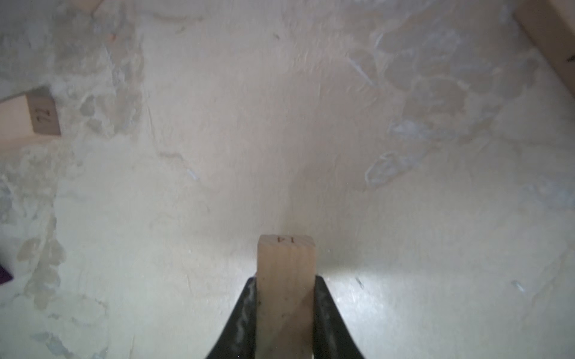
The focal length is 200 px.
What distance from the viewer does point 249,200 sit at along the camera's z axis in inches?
4.92

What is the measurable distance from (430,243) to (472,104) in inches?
2.77

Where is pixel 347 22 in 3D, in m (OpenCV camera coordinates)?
(0.034, -0.078, 0.109)

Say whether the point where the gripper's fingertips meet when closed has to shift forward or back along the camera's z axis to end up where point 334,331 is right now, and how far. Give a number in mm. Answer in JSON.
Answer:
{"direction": "back", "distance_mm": 31}

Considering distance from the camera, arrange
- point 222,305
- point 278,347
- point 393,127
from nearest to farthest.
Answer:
point 278,347, point 393,127, point 222,305

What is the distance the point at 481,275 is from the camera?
106mm

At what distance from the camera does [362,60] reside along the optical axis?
0.11 metres

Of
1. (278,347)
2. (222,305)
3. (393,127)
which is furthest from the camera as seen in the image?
(222,305)

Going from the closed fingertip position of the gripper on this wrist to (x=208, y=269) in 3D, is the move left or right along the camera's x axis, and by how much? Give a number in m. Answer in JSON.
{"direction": "left", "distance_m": 0.049}

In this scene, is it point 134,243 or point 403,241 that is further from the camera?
point 134,243

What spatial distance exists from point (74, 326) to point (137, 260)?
8.0cm

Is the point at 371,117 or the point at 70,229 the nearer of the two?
the point at 371,117

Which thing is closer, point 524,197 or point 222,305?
point 524,197

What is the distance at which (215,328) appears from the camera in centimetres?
13.5

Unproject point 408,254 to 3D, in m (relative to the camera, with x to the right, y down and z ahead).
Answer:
(0.068, 0.041, 0.112)

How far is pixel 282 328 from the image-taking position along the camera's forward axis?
3.32 inches

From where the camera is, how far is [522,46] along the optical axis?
9.7 centimetres

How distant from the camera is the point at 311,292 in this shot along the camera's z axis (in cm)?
8.5

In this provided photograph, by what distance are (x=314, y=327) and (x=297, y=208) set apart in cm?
5.5

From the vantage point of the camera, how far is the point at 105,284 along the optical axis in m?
0.15

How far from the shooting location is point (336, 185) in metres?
0.12

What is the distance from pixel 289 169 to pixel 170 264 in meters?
0.10

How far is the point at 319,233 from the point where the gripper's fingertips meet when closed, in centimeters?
3.8

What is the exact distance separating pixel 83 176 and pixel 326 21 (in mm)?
188

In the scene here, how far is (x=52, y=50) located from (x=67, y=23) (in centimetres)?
2.1

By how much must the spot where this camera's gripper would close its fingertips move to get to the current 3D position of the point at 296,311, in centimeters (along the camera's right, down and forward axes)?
(0.6, 0.3, -0.9)

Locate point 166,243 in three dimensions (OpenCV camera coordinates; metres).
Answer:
(-0.080, 0.042, 0.137)
